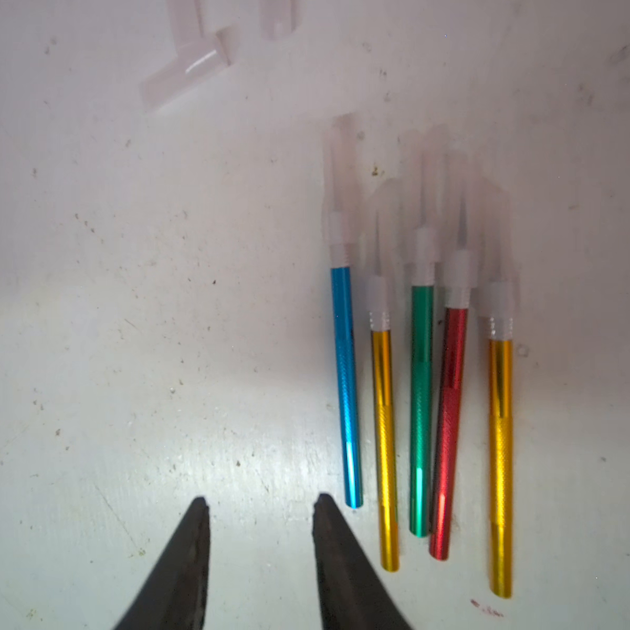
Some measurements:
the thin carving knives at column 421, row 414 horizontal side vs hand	right
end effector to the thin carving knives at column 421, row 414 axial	4.6 centimeters
